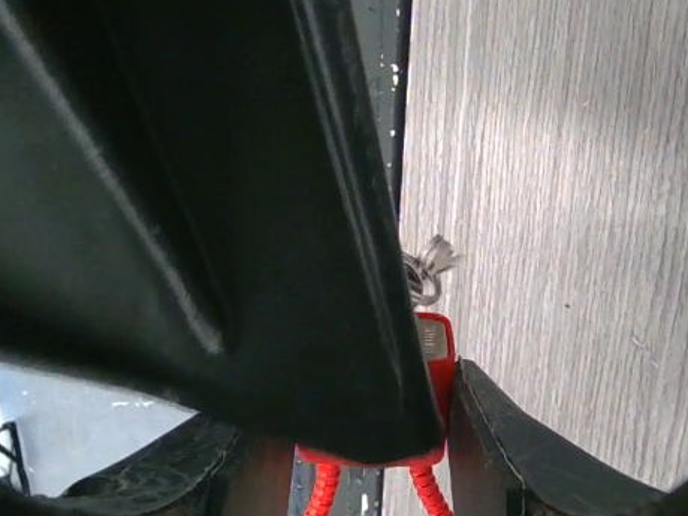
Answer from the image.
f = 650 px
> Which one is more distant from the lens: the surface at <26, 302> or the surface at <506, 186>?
The surface at <506, 186> sits farther back.
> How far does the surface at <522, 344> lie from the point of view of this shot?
Depth: 27.8 centimetres.
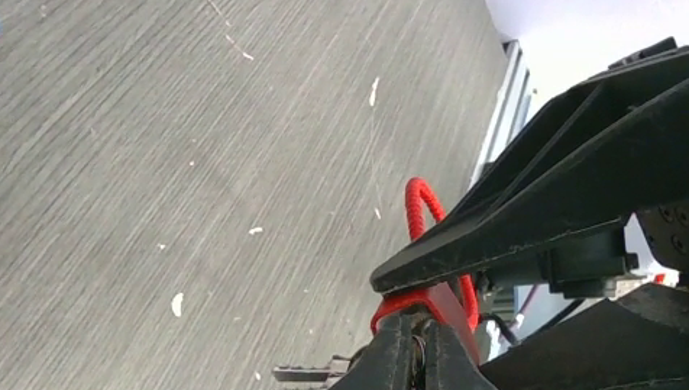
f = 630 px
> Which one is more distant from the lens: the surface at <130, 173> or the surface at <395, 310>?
The surface at <130, 173> sits farther back.
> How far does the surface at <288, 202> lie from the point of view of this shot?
Depth: 37.1 centimetres.
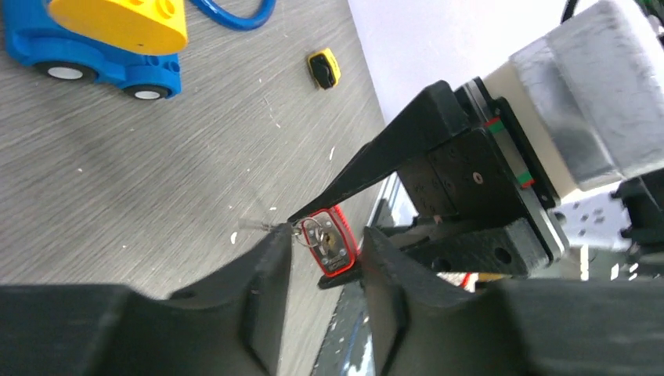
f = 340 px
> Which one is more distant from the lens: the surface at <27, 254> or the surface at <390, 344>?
The surface at <27, 254> sits farther back.
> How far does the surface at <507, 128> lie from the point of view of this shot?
Depth: 13.4 centimetres.
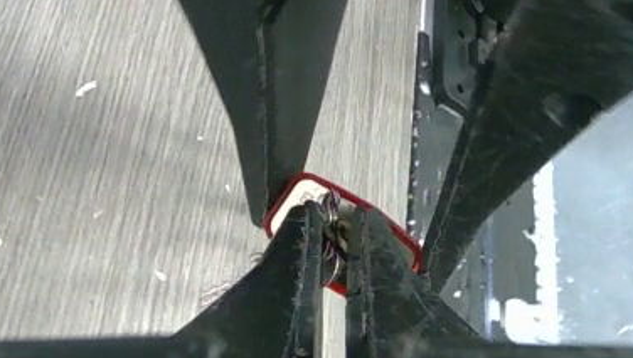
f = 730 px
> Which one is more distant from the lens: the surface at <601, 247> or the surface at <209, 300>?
The surface at <601, 247> sits farther back.
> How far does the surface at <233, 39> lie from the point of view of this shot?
Depth: 12.3 centimetres.
